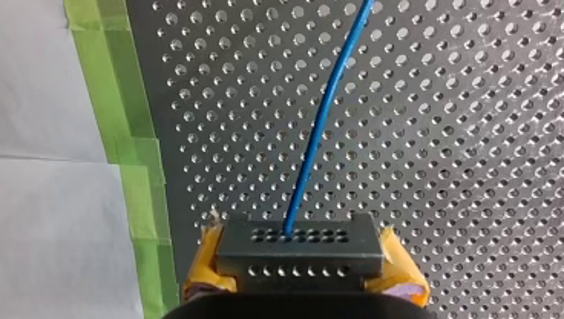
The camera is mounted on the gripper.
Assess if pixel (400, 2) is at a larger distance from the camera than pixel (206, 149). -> No.
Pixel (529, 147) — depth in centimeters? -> 38 centimetres from the camera.
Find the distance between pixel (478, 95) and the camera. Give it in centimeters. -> About 37 centimetres.
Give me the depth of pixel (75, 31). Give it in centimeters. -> It's roughly 38 centimetres from the lens.
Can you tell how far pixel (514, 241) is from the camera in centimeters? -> 42 centimetres, roughly.
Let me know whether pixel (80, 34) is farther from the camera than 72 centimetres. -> No.
